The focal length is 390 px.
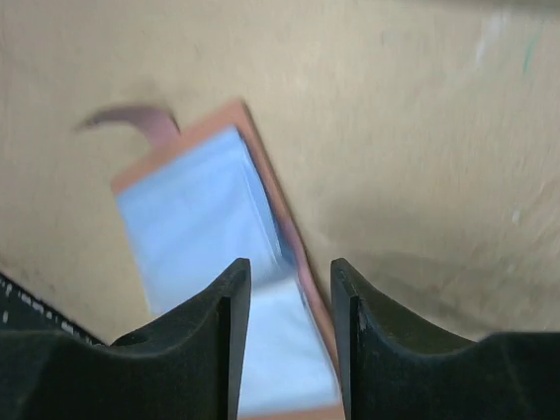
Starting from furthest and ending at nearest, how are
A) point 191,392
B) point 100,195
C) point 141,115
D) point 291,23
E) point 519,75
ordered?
point 100,195, point 141,115, point 291,23, point 519,75, point 191,392

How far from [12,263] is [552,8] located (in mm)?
376

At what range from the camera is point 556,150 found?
125 mm

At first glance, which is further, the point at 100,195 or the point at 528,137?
the point at 100,195

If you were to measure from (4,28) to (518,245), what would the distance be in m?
0.313

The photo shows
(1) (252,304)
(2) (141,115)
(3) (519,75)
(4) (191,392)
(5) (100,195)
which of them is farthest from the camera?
(5) (100,195)

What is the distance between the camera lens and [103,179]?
0.239 metres

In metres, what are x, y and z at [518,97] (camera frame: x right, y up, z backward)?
(0.080, 0.038, -0.128)

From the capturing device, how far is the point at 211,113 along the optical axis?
190mm

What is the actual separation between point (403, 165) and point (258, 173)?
0.216ft

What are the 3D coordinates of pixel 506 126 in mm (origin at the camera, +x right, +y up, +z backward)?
(78, 29, -131)

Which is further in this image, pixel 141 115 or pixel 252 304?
pixel 141 115

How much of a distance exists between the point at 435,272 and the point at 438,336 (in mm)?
85

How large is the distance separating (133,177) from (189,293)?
0.238 feet

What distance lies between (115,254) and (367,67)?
0.624 feet

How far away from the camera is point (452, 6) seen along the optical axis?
0.132 metres

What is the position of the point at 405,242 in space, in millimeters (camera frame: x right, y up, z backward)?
(51, -13, -157)

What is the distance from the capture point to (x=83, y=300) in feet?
0.917

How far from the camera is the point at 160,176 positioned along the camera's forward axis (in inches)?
8.20

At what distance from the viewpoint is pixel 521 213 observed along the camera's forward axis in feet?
0.439

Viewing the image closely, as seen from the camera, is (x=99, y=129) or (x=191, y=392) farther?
(x=99, y=129)

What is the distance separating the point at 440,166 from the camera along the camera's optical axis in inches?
5.67

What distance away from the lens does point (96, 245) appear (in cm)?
25.7
